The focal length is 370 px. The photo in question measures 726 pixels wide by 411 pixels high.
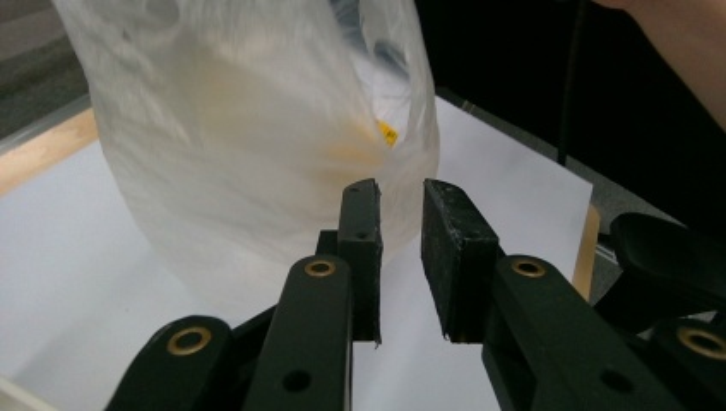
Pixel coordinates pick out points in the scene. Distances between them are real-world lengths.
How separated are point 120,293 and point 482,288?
320 mm

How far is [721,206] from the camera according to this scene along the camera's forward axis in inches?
47.72

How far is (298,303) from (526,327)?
0.037 meters

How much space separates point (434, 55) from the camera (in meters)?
1.311

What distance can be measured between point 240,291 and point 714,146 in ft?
4.569

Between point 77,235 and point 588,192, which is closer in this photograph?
point 77,235

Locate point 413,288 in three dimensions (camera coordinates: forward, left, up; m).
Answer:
(0.369, -0.050, -0.082)

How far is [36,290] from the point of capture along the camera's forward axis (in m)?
0.289

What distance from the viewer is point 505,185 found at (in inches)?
18.83

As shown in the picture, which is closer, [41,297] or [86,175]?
[41,297]

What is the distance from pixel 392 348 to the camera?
13.04 inches

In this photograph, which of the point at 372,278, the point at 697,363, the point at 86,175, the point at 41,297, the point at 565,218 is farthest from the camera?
the point at 565,218

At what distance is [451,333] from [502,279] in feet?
0.071

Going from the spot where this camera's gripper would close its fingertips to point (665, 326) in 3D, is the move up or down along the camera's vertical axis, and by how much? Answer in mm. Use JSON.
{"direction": "down", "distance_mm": 19}

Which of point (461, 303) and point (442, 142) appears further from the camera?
point (442, 142)

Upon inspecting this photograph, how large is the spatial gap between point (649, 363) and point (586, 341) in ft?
0.059

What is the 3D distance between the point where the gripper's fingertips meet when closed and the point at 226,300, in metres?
0.244

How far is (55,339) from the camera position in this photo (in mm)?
275

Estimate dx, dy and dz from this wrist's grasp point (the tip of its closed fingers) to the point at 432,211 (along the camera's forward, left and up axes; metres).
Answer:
(-0.013, -0.009, 0.000)

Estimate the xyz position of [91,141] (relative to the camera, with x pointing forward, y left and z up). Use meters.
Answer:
(0.394, 0.290, 0.069)

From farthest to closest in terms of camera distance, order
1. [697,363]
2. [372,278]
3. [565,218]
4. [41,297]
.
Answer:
[565,218], [41,297], [372,278], [697,363]

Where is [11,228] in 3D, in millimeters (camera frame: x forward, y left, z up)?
(308, 294, -19)

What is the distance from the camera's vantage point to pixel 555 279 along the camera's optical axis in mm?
69

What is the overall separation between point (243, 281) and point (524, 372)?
27.1cm

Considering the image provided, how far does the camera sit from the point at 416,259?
38.8 centimetres

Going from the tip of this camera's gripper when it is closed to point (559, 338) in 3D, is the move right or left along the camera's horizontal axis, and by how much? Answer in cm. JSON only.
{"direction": "right", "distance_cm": 1.9}

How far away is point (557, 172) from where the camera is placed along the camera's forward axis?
1.695 feet
